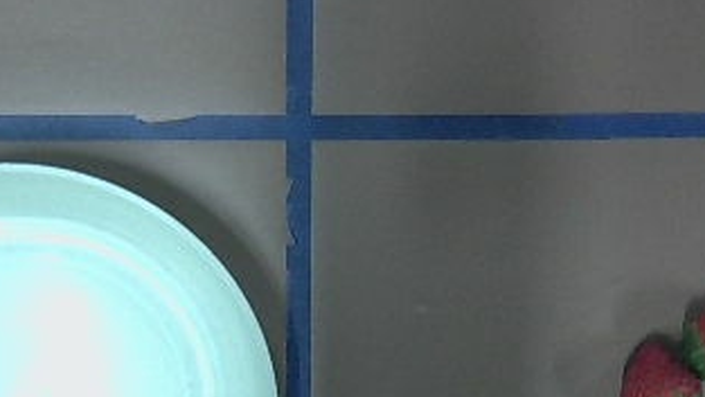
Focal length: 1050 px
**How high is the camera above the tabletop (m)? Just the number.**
0.417

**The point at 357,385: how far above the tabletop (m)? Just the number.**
0.000

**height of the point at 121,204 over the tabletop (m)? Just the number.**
0.016

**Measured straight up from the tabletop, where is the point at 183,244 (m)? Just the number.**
0.016

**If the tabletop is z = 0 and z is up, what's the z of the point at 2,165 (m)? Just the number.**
0.023

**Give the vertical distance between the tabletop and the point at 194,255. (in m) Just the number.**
0.016

